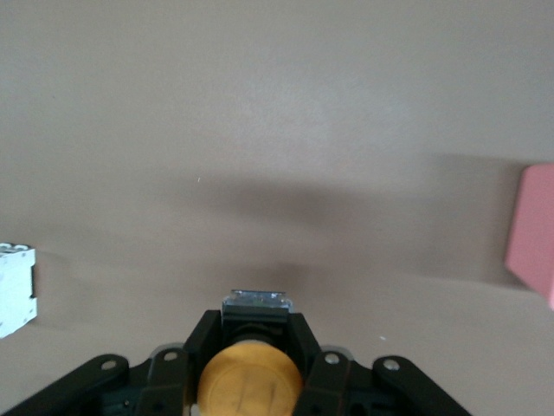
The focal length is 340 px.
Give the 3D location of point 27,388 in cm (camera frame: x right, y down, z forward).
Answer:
(-27.2, 19.3, 35.9)

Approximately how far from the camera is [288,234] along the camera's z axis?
31.2cm

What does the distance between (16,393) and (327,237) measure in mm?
376

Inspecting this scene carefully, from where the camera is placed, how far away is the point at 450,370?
322 millimetres

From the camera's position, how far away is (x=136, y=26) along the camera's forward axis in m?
0.291

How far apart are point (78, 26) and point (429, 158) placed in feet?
1.088

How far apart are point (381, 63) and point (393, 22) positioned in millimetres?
33

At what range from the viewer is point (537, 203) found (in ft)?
0.860

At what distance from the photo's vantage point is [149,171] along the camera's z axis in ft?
1.020

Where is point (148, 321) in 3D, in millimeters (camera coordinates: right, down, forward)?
(-132, 113, 336)

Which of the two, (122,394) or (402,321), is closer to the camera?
(122,394)

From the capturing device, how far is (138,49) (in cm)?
29.4

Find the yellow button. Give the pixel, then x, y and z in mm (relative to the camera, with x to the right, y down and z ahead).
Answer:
[249, 380], at (-11, 61, 119)

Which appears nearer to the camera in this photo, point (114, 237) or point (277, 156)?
point (277, 156)

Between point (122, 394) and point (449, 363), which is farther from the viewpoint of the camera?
point (449, 363)

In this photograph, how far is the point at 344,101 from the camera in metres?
0.290

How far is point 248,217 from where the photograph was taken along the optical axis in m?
0.312

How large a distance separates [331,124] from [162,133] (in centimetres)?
15.3
